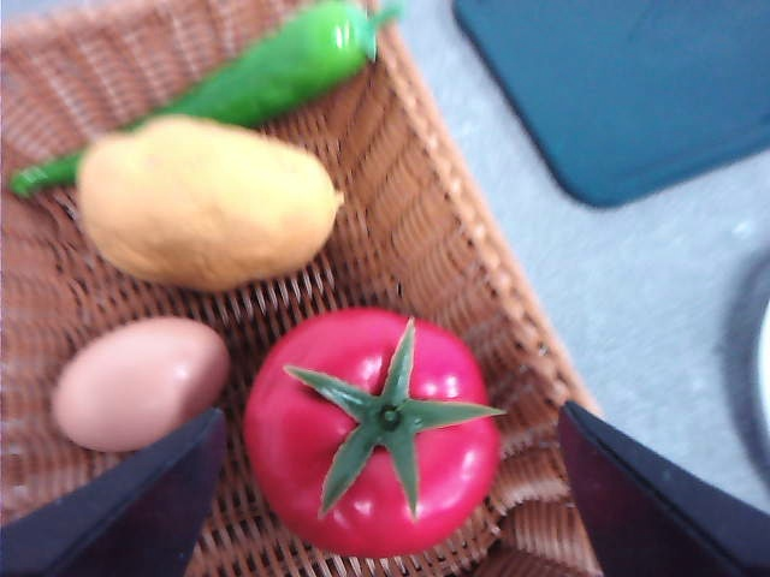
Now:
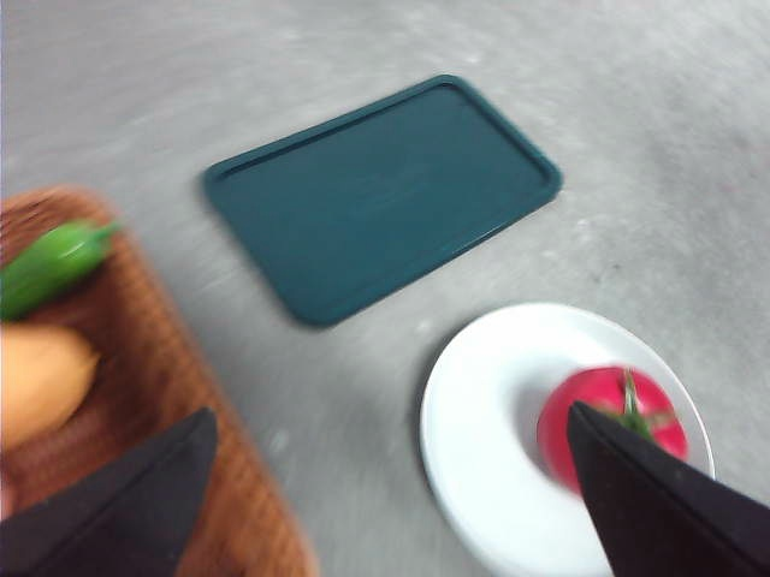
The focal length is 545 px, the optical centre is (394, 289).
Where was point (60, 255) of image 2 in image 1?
[317, 40]
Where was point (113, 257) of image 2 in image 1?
[380, 57]
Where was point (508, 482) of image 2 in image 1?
out of view
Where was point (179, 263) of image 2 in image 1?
hidden
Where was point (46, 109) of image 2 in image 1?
out of view
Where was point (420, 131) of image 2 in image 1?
out of view
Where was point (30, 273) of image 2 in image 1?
[273, 64]
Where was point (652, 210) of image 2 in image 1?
out of view
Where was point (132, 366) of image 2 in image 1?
[372, 214]
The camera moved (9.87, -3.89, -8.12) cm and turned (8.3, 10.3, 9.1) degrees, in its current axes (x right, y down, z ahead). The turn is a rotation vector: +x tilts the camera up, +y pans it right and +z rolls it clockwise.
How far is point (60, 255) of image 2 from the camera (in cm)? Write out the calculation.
Match in image 1: (317, 40)
Lens distortion: small
With the camera's turn undone = (317, 40) rotated by (-8.3, -10.3, -9.1) degrees = (188, 143)
Parallax in x = 188 - 60 = 128 px
Pixels from centre = 188 - 394 = -206 px
Depth = (focal length * move right - pixels from centre * move ahead) / parallax = (545 * 9.87 - (-206) * (-8.12)) / 128 = (5379.15 - 1672.72) / 128 = 3706.43 / 128 = 29.0 cm
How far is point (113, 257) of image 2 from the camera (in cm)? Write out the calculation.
Match in image 1: (380, 57)
Lens distortion: small
With the camera's turn undone = (380, 57) rotated by (-8.3, -10.3, -9.1) degrees = (254, 153)
Parallax in x = 254 - 113 = 141 px
Pixels from centre = 254 - 394 = -140 px
Depth = (focal length * move right - pixels from centre * move ahead) / parallax = (545 * 9.87 - (-140) * (-8.12)) / 141 = (5379.15 - 1136.8) / 141 = 4242.35 / 141 = 30.1 cm
